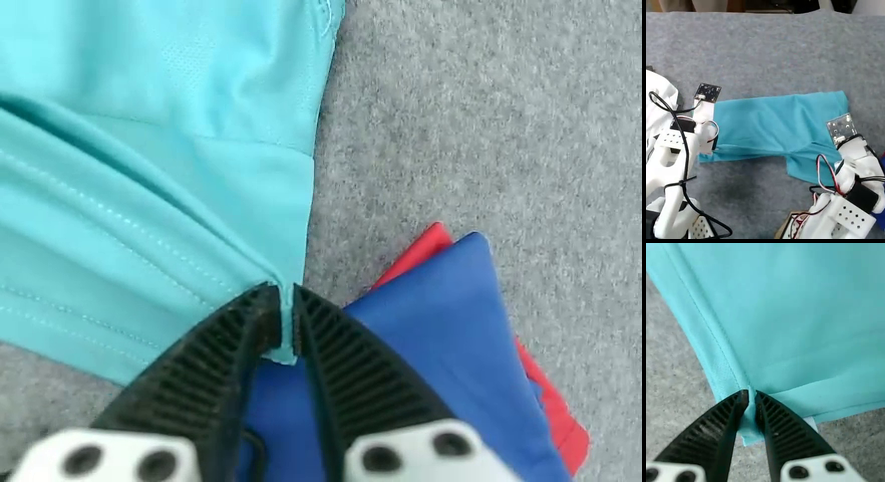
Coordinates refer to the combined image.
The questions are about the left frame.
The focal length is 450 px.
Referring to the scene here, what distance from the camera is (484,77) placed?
0.237m

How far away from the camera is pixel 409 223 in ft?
0.720

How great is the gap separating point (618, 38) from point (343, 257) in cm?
22.7

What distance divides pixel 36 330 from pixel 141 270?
3.8 cm

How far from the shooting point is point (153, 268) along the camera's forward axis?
145 mm

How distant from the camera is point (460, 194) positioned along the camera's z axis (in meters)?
0.231

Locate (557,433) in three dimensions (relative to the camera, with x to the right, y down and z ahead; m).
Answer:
(0.131, 0.107, 0.246)

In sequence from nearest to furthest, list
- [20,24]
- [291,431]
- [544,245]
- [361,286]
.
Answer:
[20,24] → [291,431] → [361,286] → [544,245]

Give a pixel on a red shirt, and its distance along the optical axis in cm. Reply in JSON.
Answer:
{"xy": [544, 394], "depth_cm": 24.4}

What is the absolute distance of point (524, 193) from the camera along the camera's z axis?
248 millimetres

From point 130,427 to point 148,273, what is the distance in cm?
7.0

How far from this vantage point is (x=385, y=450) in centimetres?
7.6

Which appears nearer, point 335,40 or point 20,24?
point 20,24

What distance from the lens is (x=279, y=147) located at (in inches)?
6.61

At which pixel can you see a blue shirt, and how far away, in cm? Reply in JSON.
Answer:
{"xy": [441, 340], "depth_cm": 19.9}

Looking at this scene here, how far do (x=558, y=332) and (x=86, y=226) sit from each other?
0.243 meters

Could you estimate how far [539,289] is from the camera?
9.87 inches

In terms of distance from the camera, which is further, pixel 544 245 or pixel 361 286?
pixel 544 245

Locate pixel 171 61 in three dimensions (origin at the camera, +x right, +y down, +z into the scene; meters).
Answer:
(-0.050, -0.060, 0.158)
